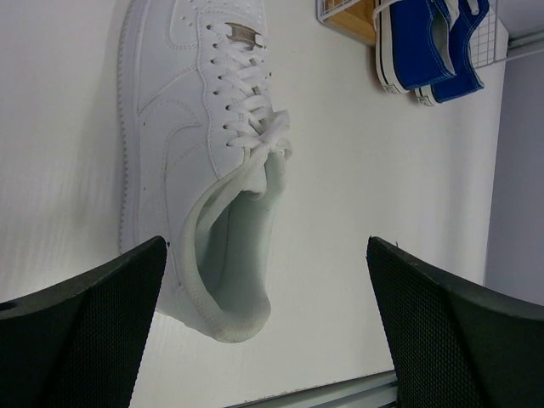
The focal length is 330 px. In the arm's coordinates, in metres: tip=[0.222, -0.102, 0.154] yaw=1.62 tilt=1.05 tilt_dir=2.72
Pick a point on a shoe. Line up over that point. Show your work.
Shoe: at (206, 149)
Where the gripper would land: (201, 237)
Error right in the picture ≈ -0.005 m
Error up in the picture ≈ 0.049 m
Picture right, in the arm's axes = (cos(yaw), sin(yaw)) = (cos(1.62), sin(1.62)) = (-0.049, 0.999)
Picture up, in the arm's axes = (-sin(yaw), cos(yaw)) = (-0.999, -0.049)
Move = error right × picture right + error up × picture up = -0.005 × (-0.049, 0.999) + 0.049 × (-0.999, -0.049) = (-0.049, -0.007) m
Target = tip + move = (0.222, -0.102) + (-0.049, -0.007) = (0.173, -0.109) m
Distance to move = √((-0.049)² + (-0.007)²) = 0.049 m
Lined up before moving (within 0.02 m)? 0.049 ≥ 0.02, so no
